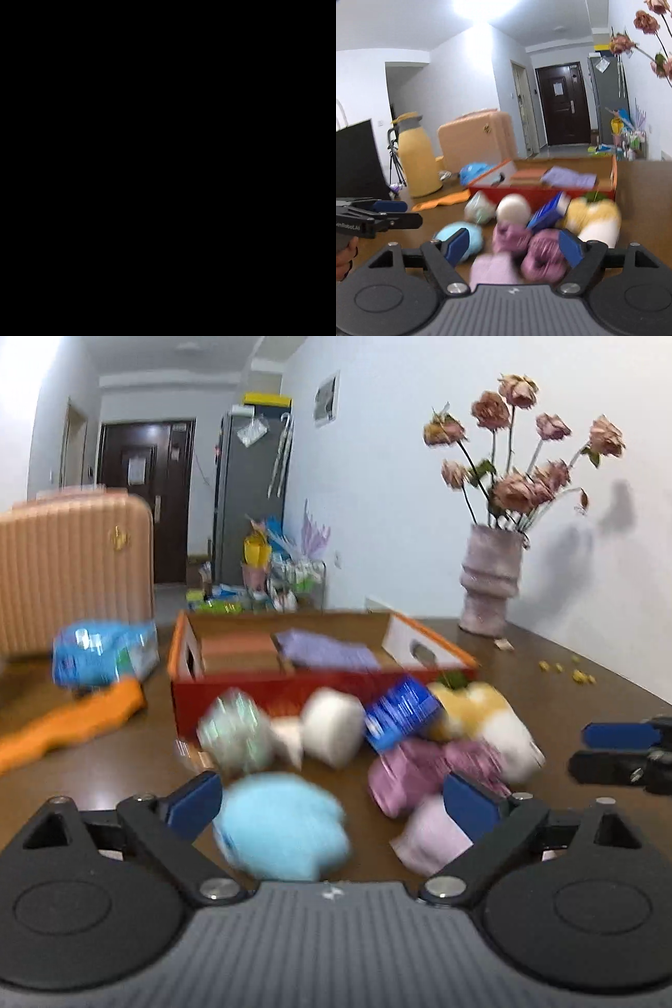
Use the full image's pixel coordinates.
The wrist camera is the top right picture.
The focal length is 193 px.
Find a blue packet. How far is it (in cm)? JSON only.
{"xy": [548, 213], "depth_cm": 30.8}
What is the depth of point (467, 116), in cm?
74.5
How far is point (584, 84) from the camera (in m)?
3.956
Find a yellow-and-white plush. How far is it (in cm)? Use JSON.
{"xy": [594, 217], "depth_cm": 26.3}
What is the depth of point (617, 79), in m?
2.325
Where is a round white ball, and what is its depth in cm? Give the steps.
Position in the image: (513, 210)
Edge pixels: (497, 207), (530, 211)
Size in the image = √((530 − 497)² + (211 − 207)²) = 33 px
Real size ≈ 6.3 cm
Depth = focal length × real size / size in the image = 193 × 6.3 / 33 = 36.8 cm
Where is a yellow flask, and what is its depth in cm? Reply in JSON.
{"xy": [417, 155], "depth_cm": 62.6}
